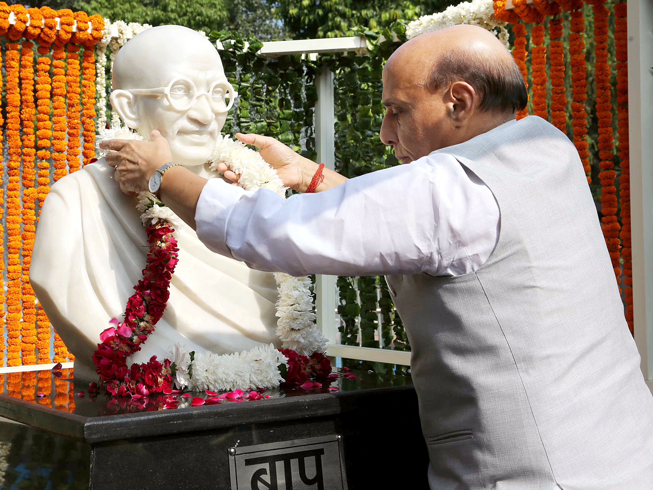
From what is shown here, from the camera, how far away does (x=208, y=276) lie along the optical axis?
232 centimetres

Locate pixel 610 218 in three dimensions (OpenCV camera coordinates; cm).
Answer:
(175, -16, 396)

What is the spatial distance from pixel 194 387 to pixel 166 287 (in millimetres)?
337

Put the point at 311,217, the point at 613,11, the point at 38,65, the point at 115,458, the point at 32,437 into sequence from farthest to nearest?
the point at 613,11, the point at 38,65, the point at 32,437, the point at 115,458, the point at 311,217

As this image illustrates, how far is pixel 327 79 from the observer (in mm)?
5160

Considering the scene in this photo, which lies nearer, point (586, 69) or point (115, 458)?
point (115, 458)

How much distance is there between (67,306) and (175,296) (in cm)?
36

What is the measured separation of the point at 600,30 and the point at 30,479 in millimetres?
3977

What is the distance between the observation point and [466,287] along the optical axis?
1.42 m

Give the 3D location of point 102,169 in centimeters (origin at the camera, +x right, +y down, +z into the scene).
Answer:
(-78, -26, 224)

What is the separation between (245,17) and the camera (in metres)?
17.6

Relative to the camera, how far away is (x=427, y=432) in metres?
1.61

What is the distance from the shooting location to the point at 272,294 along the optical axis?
2.41 metres

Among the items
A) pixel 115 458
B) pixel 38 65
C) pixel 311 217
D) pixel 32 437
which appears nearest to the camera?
pixel 311 217

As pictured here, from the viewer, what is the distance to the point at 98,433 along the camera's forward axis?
161 centimetres

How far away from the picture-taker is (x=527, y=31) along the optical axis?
173 inches

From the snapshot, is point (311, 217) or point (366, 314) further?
point (366, 314)

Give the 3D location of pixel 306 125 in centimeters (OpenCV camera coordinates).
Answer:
(-16, -97, 520)

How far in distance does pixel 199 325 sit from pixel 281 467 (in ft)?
2.01

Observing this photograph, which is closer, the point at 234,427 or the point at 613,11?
the point at 234,427

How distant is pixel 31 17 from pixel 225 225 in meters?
3.86

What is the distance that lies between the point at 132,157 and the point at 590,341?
131cm

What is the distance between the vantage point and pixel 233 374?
2.00 m
